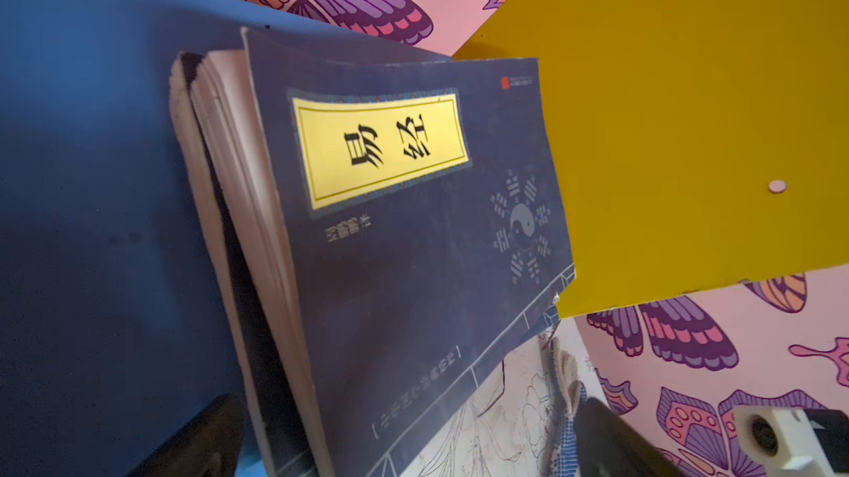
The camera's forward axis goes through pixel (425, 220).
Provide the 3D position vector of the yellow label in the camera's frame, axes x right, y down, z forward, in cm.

(-1.3, -2.4, 12.9)

